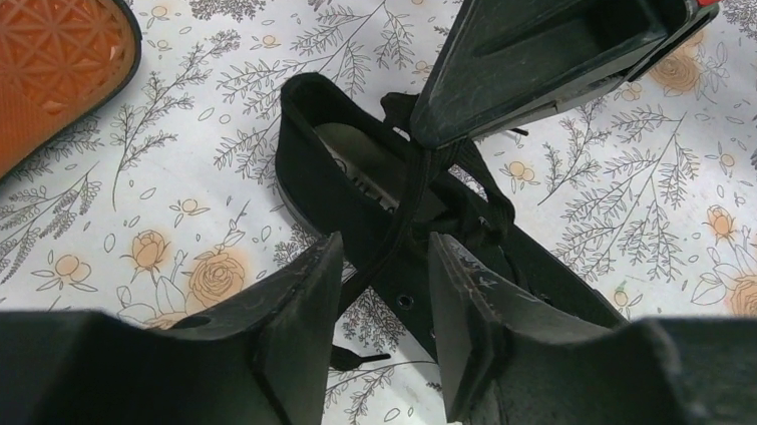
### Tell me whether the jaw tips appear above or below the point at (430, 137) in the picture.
In the picture, the jaw tips are below the point at (430, 137).

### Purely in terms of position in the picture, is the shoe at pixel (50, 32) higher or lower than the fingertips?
In the picture, the shoe at pixel (50, 32) appears higher than the fingertips.

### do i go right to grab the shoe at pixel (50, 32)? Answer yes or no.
No

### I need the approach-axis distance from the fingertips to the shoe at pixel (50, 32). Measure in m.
0.104 meters along the approach axis.

